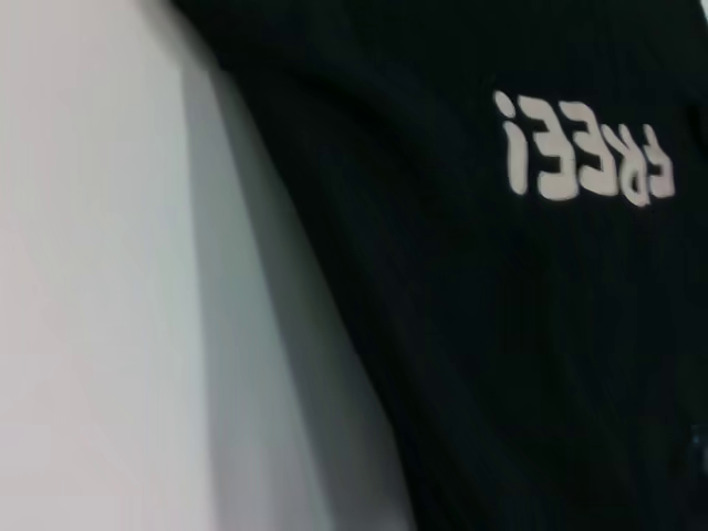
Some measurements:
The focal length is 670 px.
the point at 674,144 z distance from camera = 43.0cm
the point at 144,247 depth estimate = 18.7cm
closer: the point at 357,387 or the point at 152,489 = the point at 152,489
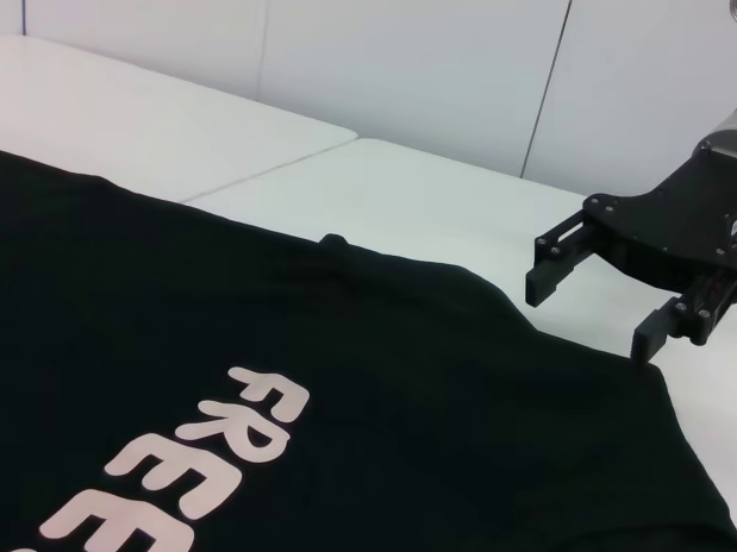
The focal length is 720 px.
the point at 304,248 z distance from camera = 52.7cm
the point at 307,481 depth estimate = 31.9cm
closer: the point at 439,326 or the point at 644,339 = the point at 644,339
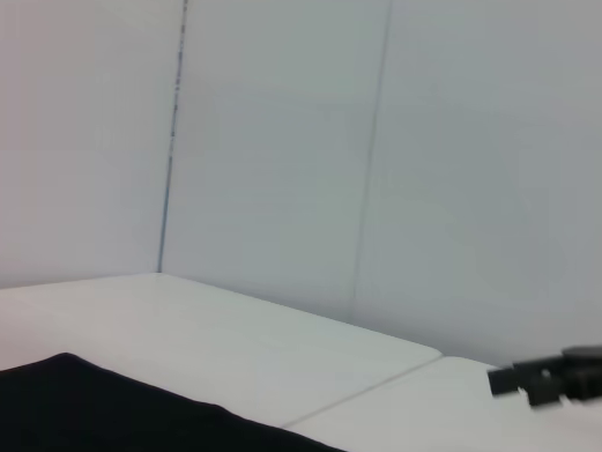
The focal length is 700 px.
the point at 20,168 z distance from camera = 102.2cm
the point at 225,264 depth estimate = 116.7cm
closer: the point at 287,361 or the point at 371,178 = the point at 287,361
